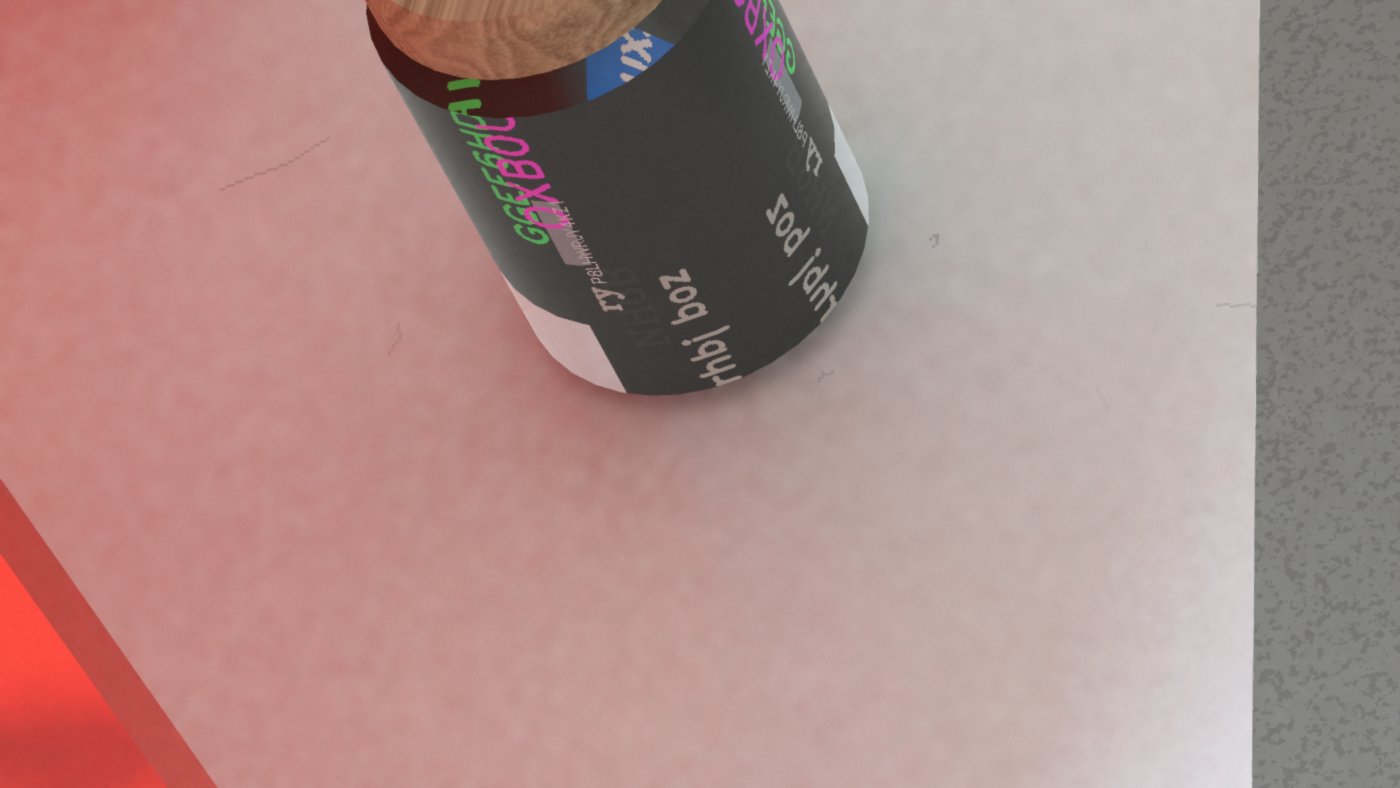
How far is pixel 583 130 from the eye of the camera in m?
1.03

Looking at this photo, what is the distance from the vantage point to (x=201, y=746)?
1.08m

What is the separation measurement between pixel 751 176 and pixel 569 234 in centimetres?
3.2

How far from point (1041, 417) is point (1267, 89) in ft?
2.68

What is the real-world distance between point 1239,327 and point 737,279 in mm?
85

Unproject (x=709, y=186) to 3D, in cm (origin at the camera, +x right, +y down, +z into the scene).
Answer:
(0.2, -3.4, 104.9)

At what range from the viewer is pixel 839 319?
1094mm

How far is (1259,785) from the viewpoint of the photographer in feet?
5.69

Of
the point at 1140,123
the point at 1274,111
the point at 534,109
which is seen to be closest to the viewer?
the point at 534,109

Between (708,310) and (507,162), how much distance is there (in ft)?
0.17

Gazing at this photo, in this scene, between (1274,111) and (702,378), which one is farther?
(1274,111)

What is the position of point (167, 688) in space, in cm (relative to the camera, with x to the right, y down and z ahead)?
(-9.2, 5.1, 109.3)

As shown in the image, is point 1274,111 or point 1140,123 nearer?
point 1140,123

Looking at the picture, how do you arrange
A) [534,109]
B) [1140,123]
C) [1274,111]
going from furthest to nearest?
[1274,111]
[1140,123]
[534,109]

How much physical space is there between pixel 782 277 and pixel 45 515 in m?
0.14

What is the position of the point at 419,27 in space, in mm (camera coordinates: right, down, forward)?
(-45, -59, 1018)

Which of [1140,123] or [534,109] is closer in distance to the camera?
[534,109]

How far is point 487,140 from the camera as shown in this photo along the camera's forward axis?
1034 mm

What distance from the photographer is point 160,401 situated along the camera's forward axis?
1130mm

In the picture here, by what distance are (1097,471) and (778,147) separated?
0.08m

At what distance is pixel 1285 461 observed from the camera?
179.4cm

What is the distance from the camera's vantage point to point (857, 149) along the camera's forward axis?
111.4 centimetres

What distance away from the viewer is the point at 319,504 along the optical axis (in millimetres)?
1106
